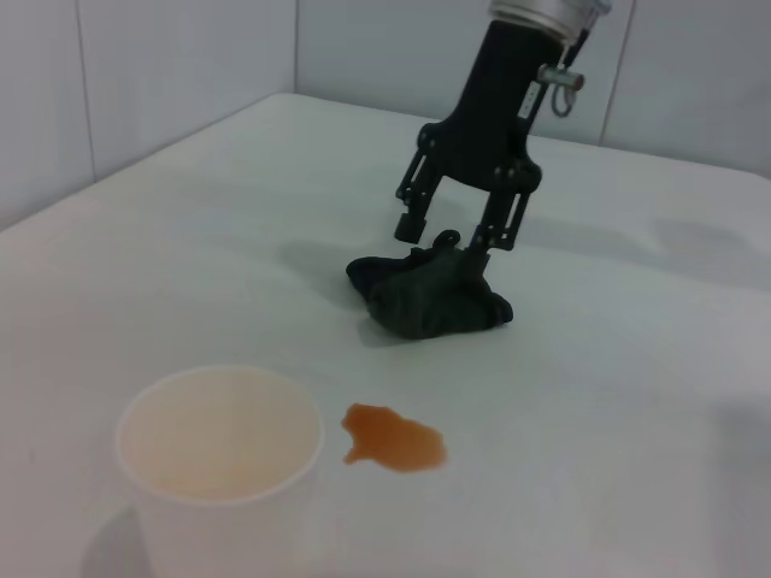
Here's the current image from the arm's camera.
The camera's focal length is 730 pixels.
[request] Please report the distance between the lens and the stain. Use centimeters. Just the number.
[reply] 39.0
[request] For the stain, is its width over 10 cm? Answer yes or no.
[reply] no
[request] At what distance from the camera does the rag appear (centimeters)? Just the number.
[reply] 48.2
